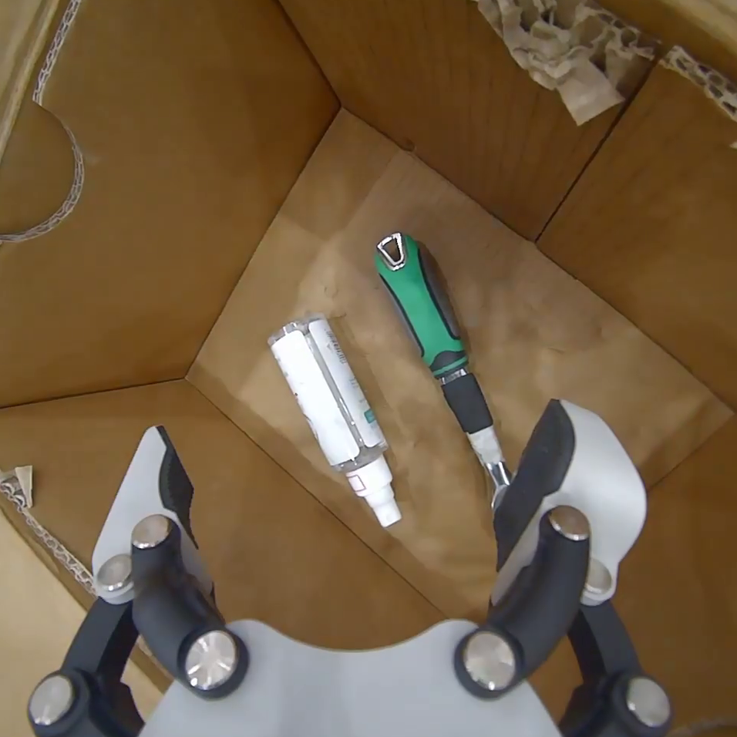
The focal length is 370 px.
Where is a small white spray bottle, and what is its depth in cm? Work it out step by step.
Pixel: (309, 356)
Opposite edges: (292, 321), (393, 523)
Size in pixels = √((393 − 292)² + (523 − 321)²) = 226 px
Physical size ≈ 14.0 cm
Depth = focal length × physical size / size in pixels = 370 × 14.0 / 226 = 22.9 cm
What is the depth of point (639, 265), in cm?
15.0
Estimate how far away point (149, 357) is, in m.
0.250
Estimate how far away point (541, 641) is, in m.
0.061
